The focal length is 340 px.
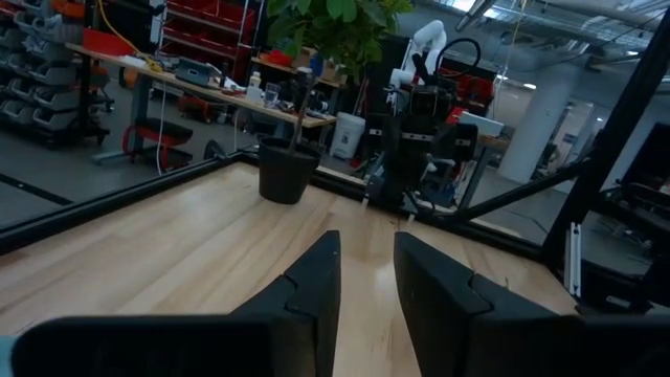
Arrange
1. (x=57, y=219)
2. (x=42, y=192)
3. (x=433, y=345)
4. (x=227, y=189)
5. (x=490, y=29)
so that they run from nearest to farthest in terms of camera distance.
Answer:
(x=433, y=345), (x=57, y=219), (x=227, y=189), (x=42, y=192), (x=490, y=29)

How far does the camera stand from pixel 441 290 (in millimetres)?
70

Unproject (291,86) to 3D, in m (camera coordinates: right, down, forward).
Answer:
(-0.351, -0.807, 2.588)

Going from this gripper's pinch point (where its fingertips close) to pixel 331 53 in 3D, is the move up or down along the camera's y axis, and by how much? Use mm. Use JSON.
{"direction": "up", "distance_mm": 226}

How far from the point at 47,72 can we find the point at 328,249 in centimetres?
322.6

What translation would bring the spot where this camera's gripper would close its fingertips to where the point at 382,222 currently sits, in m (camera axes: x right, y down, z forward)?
(0.083, 0.044, 0.593)

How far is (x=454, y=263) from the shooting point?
82 millimetres

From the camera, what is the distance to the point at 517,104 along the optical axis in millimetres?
4932

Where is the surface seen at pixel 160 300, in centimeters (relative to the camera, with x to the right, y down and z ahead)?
(-17.3, 10.5, 32.9)

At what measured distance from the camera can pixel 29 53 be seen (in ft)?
7.900

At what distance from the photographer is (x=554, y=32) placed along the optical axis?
4.546 m

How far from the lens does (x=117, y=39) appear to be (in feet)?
7.884

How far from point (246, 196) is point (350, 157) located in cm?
461.9

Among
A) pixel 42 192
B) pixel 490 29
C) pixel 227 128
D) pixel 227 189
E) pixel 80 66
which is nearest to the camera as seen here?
pixel 227 189

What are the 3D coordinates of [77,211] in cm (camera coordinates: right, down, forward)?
(-30.6, 2.2, 39.5)

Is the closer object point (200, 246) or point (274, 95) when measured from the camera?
point (200, 246)

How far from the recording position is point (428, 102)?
0.579 metres

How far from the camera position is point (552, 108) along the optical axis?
4890mm

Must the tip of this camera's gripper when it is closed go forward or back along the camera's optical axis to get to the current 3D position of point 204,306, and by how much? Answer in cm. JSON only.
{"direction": "forward", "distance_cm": 22.9}

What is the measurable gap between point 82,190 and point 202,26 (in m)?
3.453

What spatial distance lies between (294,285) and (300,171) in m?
0.549

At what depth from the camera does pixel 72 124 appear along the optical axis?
2.675 m

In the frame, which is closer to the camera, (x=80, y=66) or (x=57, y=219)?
(x=57, y=219)

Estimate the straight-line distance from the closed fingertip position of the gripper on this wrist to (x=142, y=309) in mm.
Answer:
292

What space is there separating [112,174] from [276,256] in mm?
2553

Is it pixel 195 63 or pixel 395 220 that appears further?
pixel 195 63

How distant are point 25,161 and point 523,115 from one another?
562.4 cm
